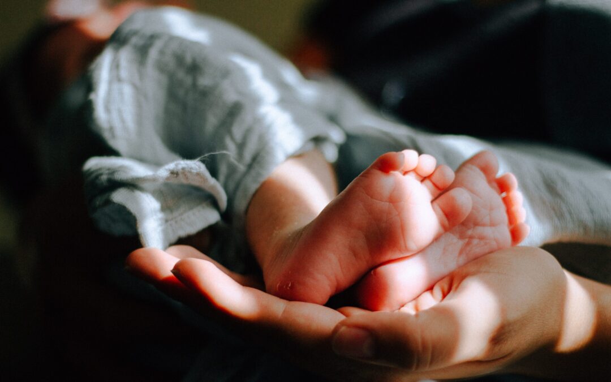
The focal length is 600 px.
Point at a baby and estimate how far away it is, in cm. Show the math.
Pixel: (274, 169)
Edges: (86, 89), (516, 243)
Size in pixels = √((516 − 86)² + (243 − 89)²) = 457 px
Real size ≈ 17.0 cm
Distance from the camera = focal length × real size ÷ size in pixels = 600 × 17.0 ÷ 457 = 22.3 cm
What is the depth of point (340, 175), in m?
0.24
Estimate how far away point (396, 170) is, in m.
0.18
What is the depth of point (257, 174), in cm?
22.5
